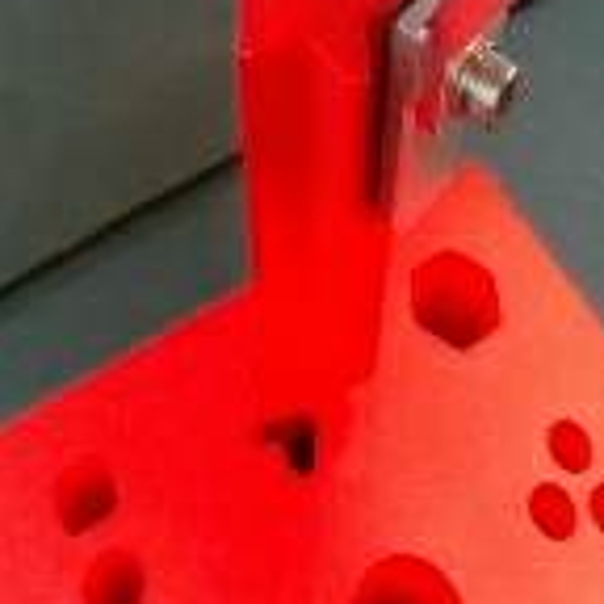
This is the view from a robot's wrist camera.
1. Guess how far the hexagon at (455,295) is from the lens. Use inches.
10.3
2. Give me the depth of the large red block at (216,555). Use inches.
7.8
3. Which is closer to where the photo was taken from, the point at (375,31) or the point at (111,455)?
point at (375,31)
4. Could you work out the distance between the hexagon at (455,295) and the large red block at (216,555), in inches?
4.8
